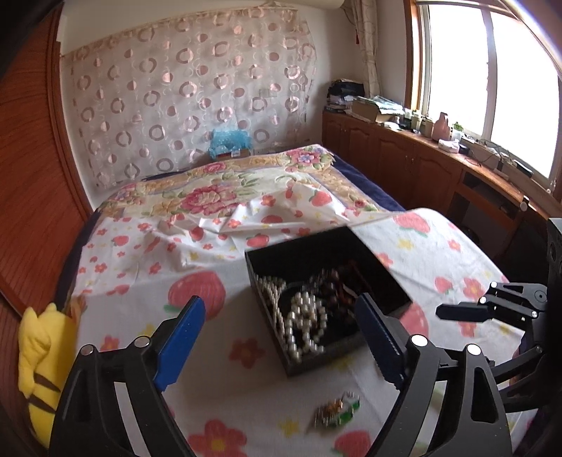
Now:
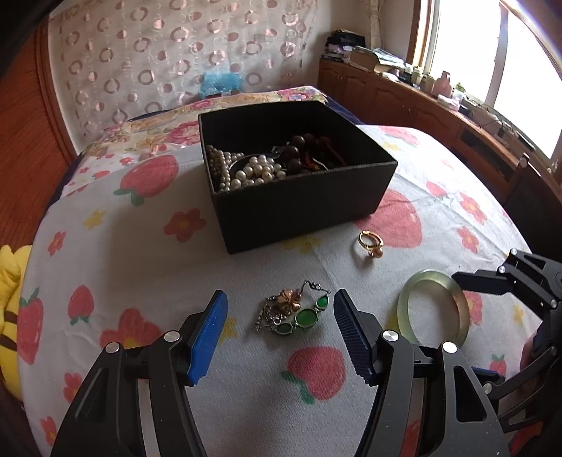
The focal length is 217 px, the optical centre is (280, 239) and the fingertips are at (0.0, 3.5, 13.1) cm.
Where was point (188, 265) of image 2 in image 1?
[256, 387]
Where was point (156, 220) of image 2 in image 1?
[218, 345]
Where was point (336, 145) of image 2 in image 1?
[362, 269]
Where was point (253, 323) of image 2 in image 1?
[311, 423]
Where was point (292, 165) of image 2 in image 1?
[330, 302]
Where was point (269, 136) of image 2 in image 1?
[304, 259]
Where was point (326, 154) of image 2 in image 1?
[354, 278]
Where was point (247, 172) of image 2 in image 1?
[296, 312]
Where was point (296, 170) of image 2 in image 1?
[334, 307]
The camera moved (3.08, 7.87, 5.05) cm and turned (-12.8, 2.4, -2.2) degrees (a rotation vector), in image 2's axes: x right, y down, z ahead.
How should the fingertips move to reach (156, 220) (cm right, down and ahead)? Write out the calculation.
In image 1: (218, 345)
Lens distortion: too large to triangulate
Depth ~ 16.4 cm
Right of the camera ~ -10.7 cm
Down from the camera ~ -1.6 cm
From the fingertips = (right, down, depth) - fingertips = (-10.7, -1.6, 16.4) - (0.0, 3.5, 13.1) = (-10.7, -5.1, 3.3) cm
Is that point where the fingertips would close? no
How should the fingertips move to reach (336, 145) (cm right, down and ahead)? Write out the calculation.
In image 1: (362, 269)
Lens distortion: too large to triangulate
Depth ~ 19.3 cm
Right of the camera ~ 5.4 cm
Down from the camera ~ -9.2 cm
From the fingertips = (right, down, depth) - fingertips = (5.4, -9.2, 19.3) - (0.0, 3.5, 13.1) = (5.4, -12.7, 6.2) cm
Is that point where the fingertips would close? no
